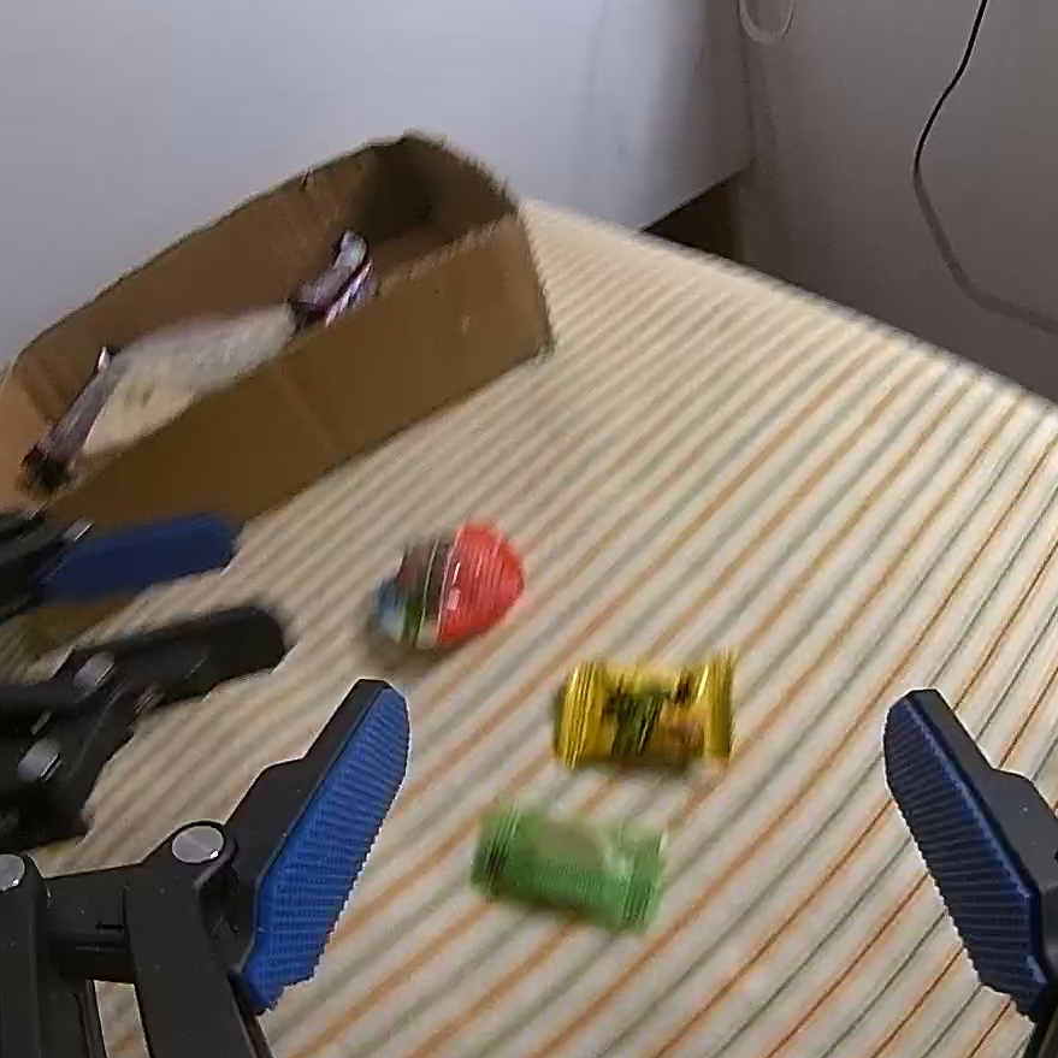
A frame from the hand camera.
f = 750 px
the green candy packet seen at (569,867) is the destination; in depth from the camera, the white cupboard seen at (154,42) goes closer
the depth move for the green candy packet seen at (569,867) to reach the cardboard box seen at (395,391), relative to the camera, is farther
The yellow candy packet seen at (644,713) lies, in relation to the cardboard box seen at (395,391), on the right side of it in the image.
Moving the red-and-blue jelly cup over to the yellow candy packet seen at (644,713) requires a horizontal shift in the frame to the right.
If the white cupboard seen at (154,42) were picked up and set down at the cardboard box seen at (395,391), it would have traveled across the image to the right.
